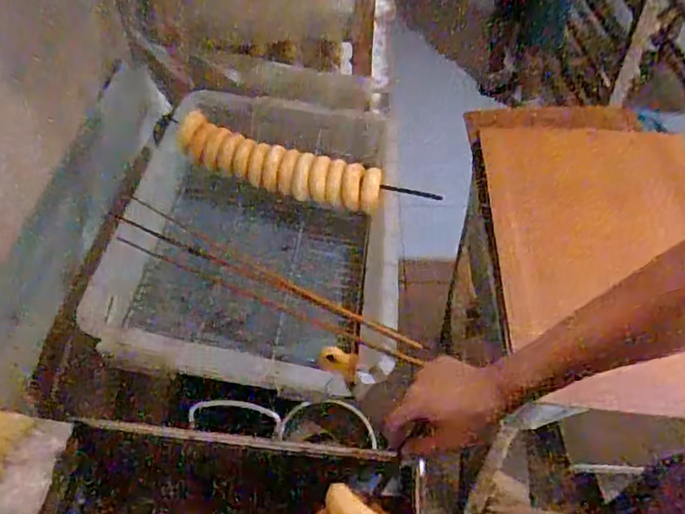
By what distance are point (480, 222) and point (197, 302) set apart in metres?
0.62

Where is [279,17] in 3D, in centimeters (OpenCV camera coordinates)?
(-13.5, -50.6, 116.3)

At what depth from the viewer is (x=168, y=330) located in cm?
92.2

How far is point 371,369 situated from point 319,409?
0.337 ft

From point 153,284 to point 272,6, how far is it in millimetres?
594

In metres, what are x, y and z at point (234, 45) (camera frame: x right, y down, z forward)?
(-0.233, -0.457, 1.182)

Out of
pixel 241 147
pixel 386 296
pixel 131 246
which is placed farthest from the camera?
pixel 386 296

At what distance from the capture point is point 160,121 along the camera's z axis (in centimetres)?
115.8

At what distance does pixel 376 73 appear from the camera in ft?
4.66

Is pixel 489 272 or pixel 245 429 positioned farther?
pixel 489 272

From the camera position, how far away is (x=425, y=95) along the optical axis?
145.2 centimetres

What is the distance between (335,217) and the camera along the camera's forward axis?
1.13 meters

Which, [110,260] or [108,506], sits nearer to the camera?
[108,506]

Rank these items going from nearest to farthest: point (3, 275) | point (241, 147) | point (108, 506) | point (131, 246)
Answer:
1. point (108, 506)
2. point (3, 275)
3. point (131, 246)
4. point (241, 147)

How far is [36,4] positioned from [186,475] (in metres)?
0.75

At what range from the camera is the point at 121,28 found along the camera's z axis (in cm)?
99.2

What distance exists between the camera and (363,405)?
2.759 feet

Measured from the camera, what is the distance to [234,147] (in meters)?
1.12

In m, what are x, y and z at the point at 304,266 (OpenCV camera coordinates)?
(-0.080, 0.017, 1.144)

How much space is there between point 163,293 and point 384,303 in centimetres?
52.8

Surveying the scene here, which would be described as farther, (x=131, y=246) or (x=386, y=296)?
(x=386, y=296)

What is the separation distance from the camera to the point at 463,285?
4.234 ft

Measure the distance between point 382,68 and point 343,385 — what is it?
35.21 inches
